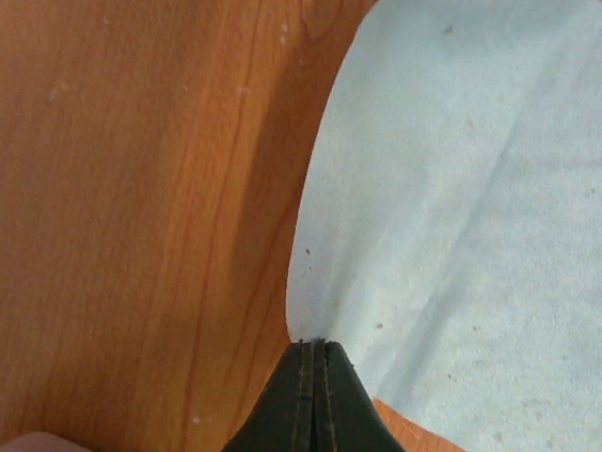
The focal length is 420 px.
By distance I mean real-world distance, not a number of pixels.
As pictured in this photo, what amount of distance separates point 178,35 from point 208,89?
0.073ft

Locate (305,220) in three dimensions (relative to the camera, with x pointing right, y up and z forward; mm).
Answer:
(2, 2, 130)

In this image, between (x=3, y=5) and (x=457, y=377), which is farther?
(x=3, y=5)

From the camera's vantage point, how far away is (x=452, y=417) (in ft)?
0.406

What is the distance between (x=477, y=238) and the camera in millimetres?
125

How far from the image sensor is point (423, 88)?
128 mm

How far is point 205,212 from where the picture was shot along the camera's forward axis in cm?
13.6

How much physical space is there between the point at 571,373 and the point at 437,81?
3.75 inches

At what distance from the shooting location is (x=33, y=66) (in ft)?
0.480

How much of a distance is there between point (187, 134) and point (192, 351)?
2.77 inches

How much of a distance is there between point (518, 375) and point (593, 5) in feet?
0.375

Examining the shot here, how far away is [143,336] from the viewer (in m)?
0.136

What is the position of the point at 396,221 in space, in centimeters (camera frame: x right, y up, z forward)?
(2.9, 0.1, 12.6)

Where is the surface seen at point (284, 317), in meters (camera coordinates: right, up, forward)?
(-0.005, -0.029, 0.132)

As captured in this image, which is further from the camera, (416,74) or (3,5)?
(3,5)

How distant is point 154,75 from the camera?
0.141 m

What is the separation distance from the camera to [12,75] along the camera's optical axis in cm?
14.7

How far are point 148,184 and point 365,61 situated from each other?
0.081m

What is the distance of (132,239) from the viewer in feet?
0.454

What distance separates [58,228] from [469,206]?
0.135 m
